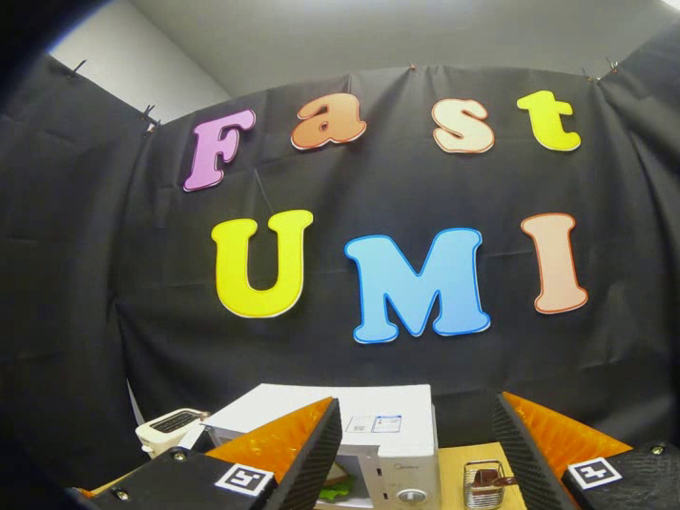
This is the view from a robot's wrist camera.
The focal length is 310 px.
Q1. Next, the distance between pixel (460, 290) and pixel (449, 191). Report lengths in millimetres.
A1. 298

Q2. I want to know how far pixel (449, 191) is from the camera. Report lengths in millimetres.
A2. 751

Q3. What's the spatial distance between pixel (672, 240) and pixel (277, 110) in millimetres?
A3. 1302

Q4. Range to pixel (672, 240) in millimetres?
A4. 444

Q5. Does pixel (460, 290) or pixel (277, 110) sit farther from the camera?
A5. pixel (277, 110)

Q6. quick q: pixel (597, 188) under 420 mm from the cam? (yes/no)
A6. no

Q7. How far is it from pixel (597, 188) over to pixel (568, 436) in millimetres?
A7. 932

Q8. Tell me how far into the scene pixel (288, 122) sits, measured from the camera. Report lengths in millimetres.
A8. 892

